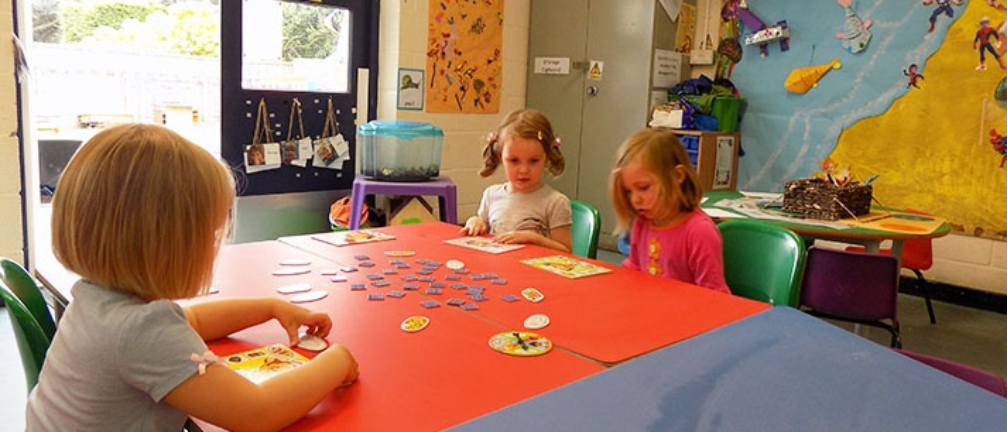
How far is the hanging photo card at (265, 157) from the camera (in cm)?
419.5
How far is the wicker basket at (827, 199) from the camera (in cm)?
304.7
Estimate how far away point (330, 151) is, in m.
4.50
